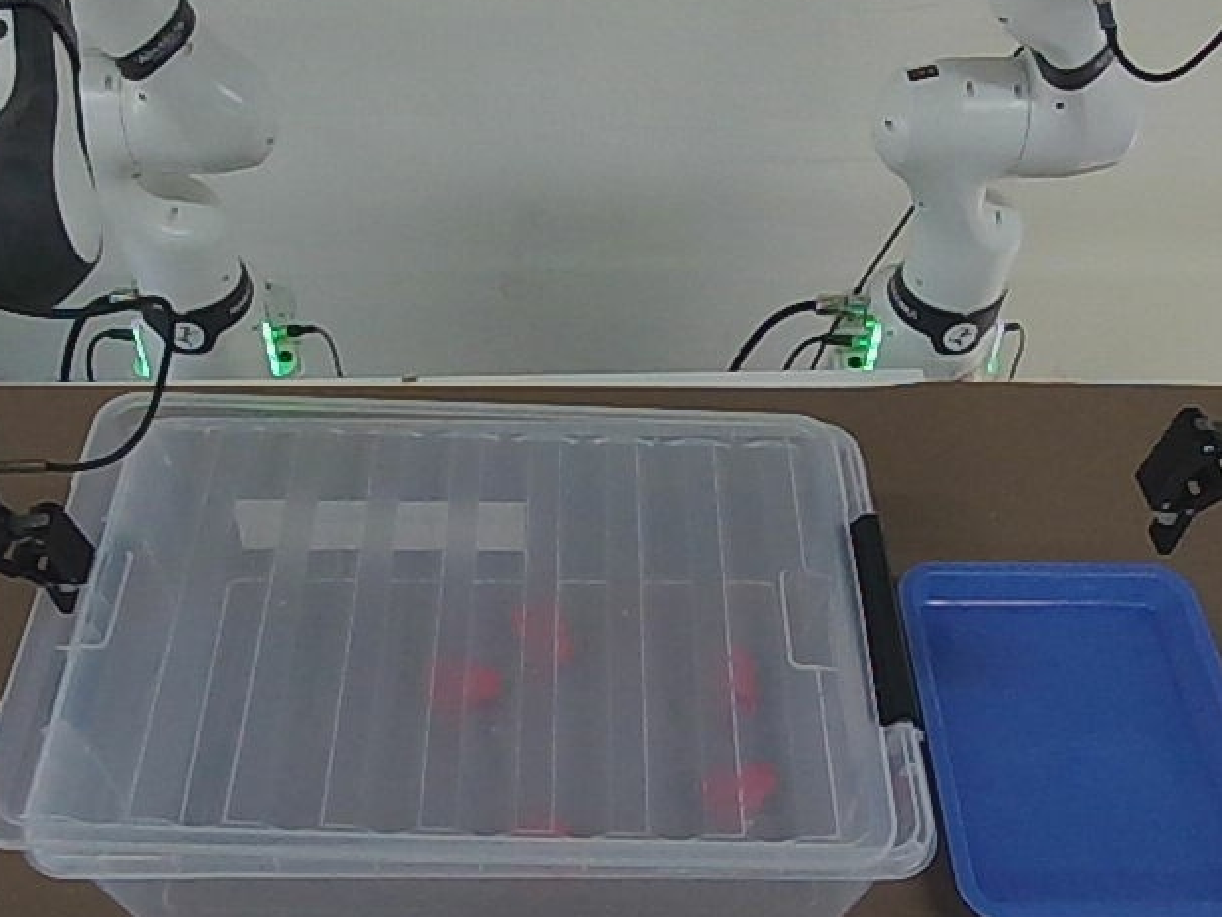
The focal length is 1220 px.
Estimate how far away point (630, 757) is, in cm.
79.7
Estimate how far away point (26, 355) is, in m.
1.972
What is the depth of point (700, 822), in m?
0.774
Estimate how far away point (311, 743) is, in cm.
79.8
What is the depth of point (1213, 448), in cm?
67.0
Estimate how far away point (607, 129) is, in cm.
170.8
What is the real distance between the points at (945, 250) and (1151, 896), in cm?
66.8
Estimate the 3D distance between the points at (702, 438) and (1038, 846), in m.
0.415
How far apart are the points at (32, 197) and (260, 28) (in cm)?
109.7
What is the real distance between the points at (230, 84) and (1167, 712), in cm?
98.1
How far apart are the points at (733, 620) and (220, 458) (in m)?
0.414
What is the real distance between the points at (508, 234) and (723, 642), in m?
1.175
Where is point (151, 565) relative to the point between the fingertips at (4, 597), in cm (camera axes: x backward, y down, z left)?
-3.5, -2.4, -9.0
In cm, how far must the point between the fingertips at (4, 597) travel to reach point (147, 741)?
16.2
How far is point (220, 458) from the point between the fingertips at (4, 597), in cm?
19.0
